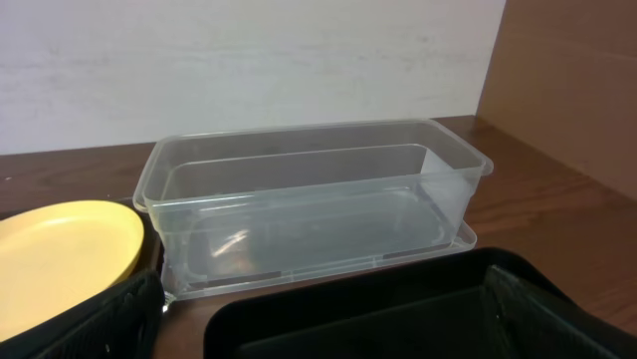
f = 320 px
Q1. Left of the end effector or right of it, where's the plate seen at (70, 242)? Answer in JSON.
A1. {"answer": "left"}

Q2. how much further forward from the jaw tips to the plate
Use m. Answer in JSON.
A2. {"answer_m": 0.205}

